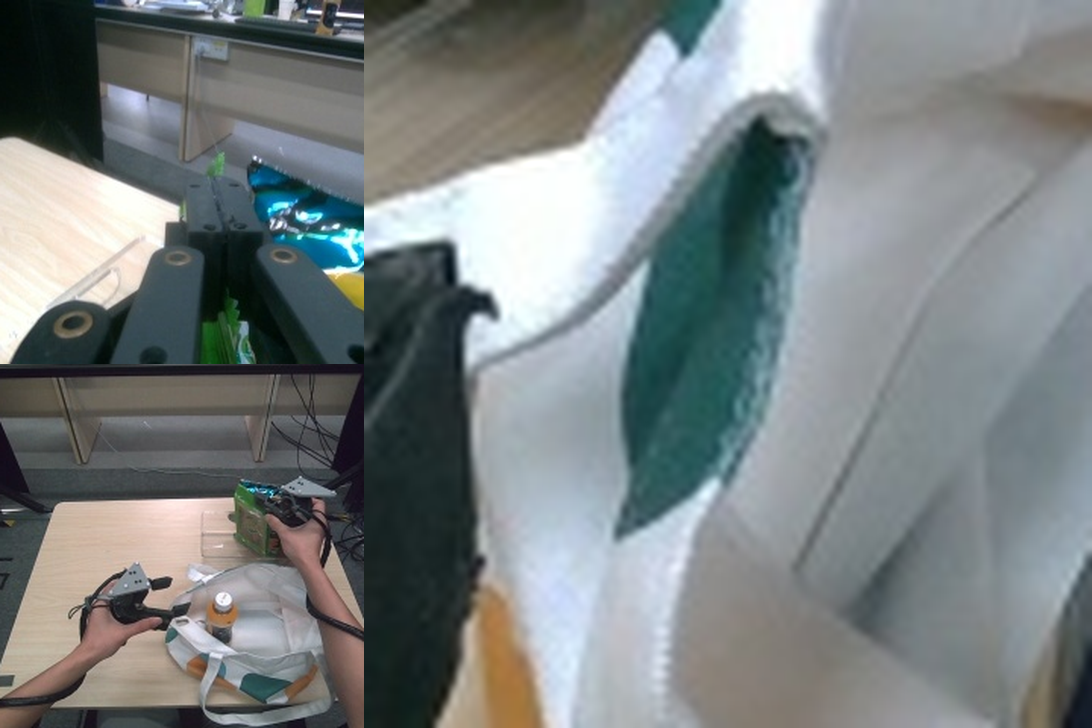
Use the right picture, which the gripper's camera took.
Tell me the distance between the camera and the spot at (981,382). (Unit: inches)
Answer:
11.9 in.
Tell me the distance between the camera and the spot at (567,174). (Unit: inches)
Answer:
7.3 in.
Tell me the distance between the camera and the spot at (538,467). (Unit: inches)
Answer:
7.6 in.
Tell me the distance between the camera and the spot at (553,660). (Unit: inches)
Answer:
7.0 in.
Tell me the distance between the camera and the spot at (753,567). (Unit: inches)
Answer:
9.6 in.
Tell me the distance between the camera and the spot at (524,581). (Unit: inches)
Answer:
7.3 in.
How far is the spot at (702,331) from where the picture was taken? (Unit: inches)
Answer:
6.7 in.
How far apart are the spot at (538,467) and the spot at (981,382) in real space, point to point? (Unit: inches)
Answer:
5.2 in.
